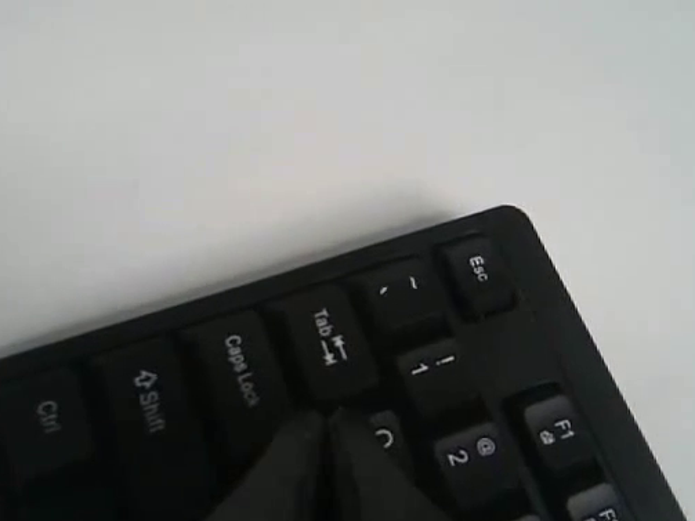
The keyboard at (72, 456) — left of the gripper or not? Yes.
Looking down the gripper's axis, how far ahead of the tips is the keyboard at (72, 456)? I'd say 11 millimetres.
